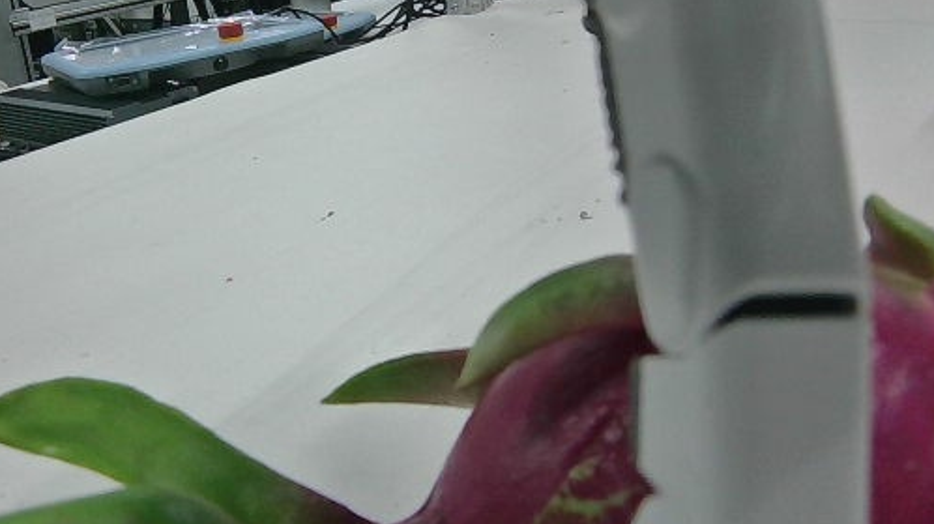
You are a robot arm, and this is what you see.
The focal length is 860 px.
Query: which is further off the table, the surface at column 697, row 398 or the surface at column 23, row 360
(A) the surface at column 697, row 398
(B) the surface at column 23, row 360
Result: (A) the surface at column 697, row 398
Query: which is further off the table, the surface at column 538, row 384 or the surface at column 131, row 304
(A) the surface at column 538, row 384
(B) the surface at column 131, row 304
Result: (A) the surface at column 538, row 384
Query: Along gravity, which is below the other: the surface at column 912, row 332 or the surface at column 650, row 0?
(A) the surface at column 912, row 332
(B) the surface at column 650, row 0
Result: (A) the surface at column 912, row 332
